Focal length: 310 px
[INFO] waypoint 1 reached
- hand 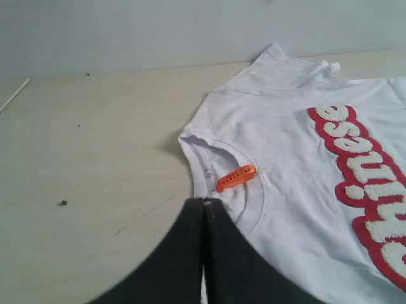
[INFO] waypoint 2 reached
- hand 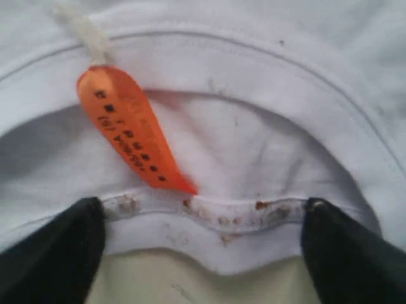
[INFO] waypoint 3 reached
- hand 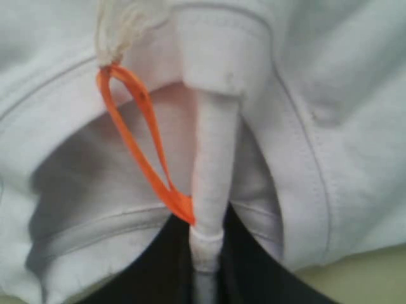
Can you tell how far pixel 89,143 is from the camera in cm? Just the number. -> 11.0
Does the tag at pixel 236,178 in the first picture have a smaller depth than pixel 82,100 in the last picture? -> No
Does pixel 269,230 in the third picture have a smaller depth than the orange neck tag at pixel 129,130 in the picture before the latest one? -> No
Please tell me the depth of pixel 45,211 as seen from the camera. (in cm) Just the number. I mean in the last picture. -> 11.6
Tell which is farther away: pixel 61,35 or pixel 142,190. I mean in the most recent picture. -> pixel 142,190
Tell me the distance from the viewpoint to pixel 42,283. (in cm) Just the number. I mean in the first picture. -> 29.2
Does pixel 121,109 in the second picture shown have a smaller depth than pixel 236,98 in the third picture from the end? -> Yes
